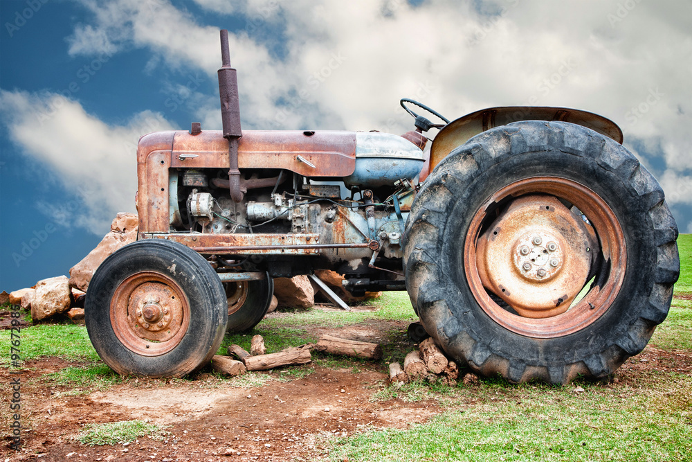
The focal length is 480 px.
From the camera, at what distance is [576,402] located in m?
2.82

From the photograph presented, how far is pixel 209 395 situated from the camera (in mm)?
3145

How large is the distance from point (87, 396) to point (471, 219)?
9.13ft

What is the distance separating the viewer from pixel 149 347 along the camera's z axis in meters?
3.58

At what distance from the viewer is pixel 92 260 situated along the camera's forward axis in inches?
284

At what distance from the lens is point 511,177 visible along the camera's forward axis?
3.20 m

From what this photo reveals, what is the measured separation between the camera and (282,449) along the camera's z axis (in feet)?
7.49

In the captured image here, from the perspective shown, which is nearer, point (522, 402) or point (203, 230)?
point (522, 402)

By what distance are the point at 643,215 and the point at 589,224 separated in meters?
0.34

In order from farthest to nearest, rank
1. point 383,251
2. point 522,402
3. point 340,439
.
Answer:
point 383,251, point 522,402, point 340,439

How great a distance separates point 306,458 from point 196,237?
2356 millimetres

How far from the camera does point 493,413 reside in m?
2.68

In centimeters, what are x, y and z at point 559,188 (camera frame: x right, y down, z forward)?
(144, -29, 326)

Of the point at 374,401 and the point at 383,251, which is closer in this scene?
the point at 374,401

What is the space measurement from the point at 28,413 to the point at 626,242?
386cm

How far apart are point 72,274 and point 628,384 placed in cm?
707

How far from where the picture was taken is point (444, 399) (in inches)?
115

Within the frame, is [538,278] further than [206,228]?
No

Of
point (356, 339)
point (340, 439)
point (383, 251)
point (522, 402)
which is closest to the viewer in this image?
point (340, 439)

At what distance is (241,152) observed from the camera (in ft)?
13.8

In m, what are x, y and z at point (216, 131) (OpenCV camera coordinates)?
(-1.15, -0.88, 4.31)

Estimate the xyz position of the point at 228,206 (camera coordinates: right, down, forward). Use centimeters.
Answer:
(-108, -22, 442)

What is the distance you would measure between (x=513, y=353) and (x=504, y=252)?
0.68 m
